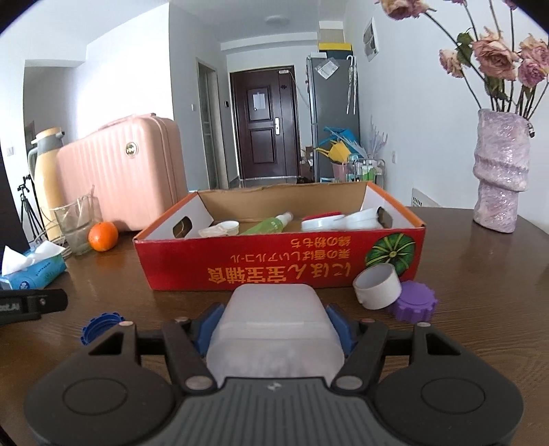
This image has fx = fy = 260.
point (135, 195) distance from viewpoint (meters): 0.4
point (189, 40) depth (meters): 2.3
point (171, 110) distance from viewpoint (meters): 2.3
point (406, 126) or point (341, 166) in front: point (406, 126)
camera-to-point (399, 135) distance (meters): 1.4
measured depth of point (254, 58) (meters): 3.7
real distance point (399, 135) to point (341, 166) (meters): 0.9
